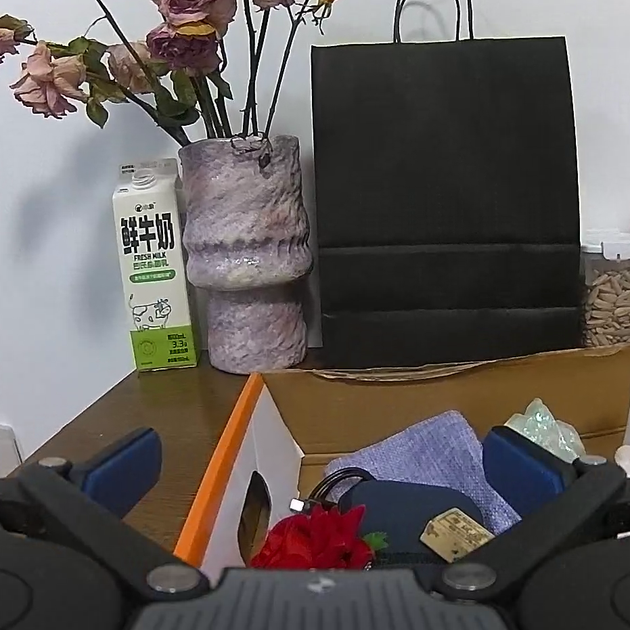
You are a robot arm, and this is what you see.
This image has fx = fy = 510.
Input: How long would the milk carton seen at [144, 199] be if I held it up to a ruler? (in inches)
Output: 9.2 inches
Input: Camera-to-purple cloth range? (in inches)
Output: 11.6 inches
